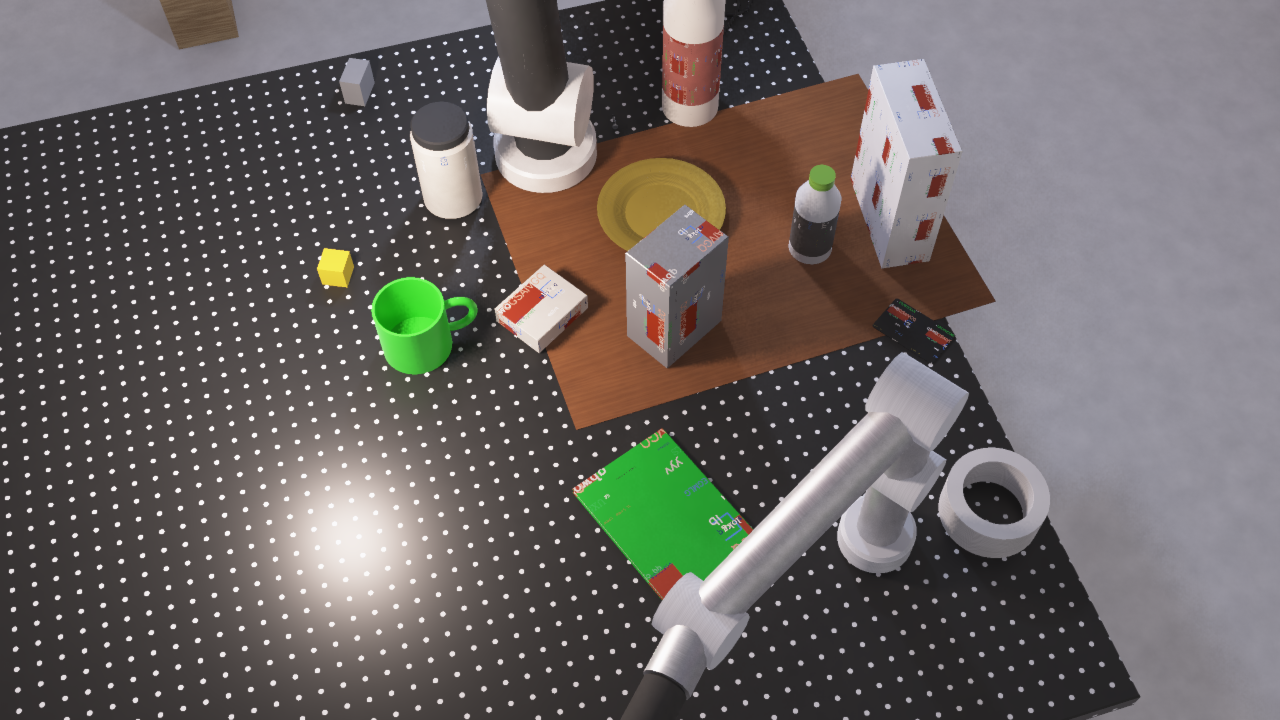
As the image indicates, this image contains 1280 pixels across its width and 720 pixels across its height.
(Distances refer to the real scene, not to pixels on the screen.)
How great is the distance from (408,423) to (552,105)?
42.1cm

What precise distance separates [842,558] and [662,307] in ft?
1.107

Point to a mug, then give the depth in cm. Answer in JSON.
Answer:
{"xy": [415, 315], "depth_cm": 161.5}

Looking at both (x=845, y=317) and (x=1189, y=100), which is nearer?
(x=845, y=317)

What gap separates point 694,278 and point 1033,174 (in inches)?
60.31

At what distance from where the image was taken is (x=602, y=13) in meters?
1.901

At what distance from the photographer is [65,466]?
151.4 centimetres

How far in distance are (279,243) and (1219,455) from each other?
1.704 meters

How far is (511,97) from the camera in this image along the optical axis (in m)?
1.625

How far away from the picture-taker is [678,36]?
165.5 centimetres

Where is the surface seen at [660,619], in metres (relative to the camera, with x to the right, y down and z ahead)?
(0.019, 0.239, 1.231)

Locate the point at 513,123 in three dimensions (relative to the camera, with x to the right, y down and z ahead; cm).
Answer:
(-15.5, -29.0, 164.3)

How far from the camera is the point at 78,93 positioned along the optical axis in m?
2.904

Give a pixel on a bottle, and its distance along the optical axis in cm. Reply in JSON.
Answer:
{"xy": [815, 217], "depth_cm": 158.5}

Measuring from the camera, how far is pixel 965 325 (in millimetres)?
2575

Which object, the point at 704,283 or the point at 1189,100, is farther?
the point at 1189,100

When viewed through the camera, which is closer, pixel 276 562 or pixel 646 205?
pixel 276 562

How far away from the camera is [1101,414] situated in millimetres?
2468

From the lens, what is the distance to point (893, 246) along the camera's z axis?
1622 millimetres
